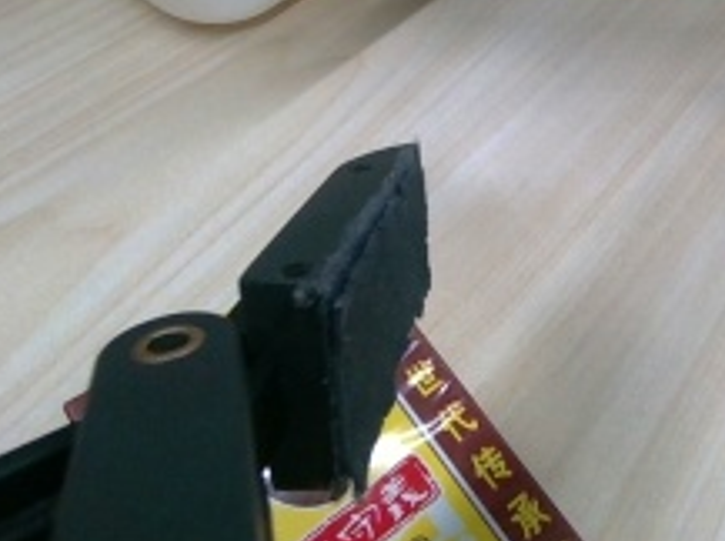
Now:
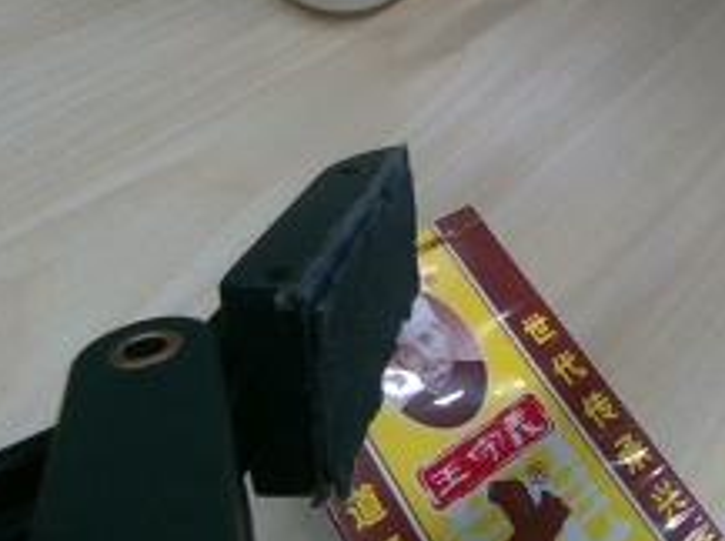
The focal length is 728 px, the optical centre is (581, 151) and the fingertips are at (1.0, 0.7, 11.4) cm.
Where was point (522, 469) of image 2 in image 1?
out of view
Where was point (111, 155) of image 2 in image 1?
out of view
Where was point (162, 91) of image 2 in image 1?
[15, 128]
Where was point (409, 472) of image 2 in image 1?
out of view
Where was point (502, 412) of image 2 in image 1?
[380, 481]
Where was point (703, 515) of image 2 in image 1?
out of view
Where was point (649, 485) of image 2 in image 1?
out of view
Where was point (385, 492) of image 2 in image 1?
out of view
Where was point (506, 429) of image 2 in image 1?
[384, 500]
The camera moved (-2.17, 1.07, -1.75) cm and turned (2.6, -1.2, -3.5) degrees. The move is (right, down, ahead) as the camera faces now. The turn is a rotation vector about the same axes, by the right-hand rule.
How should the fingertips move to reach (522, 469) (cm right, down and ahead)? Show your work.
Match in image 1: out of view, so can't triangulate
Depth ≈ 14.2 cm
Right of the camera = (x - centre x) * depth / focal length = (522 - 581) * 14.2 / 728 = -1.2 cm
Down from the camera = (y - centre y) * depth / focal length = (469 - 151) * 14.2 / 728 = 6.2 cm
Offset = (right, down, depth) - fingertips = (-1.2, 6.2, 14.2) - (1.0, 0.7, 11.4) = (-2.2, 5.5, 2.8) cm
Between the fingers? no
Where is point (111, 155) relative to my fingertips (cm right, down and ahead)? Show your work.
Match in image 1: out of view, so can't triangulate
Depth ≈ 19.1 cm
Right of the camera ≈ -12.5 cm
Down from the camera ≈ 0.1 cm
Offset = (right, down, depth) - fingertips = (-12.5, 0.1, 19.1) - (1.0, 0.7, 11.4) = (-13.5, -0.6, 7.7) cm
Between the fingers? no
